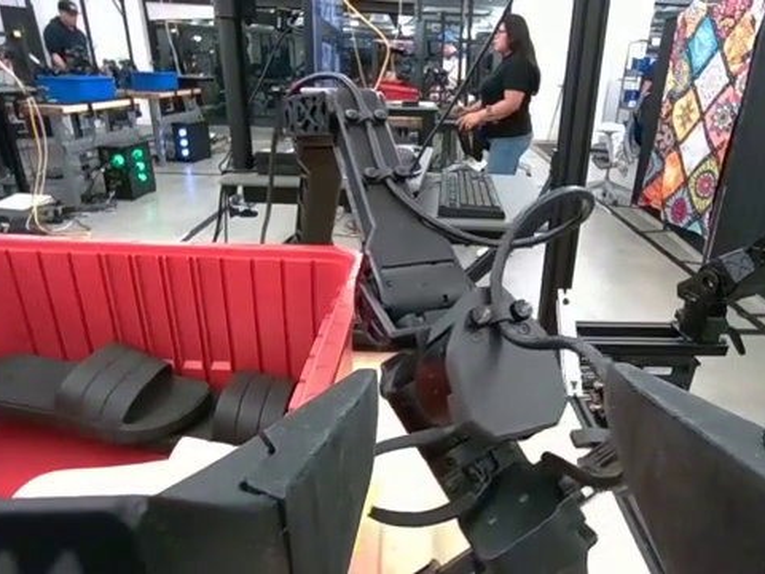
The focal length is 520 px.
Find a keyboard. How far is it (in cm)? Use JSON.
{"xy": [470, 200], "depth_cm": 125.3}
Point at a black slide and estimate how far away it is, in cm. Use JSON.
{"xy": [112, 396], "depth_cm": 50.7}
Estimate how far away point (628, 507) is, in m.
0.51
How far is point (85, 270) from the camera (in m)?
0.54
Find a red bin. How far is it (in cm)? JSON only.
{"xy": [225, 308], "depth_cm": 56.7}
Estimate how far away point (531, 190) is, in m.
1.50
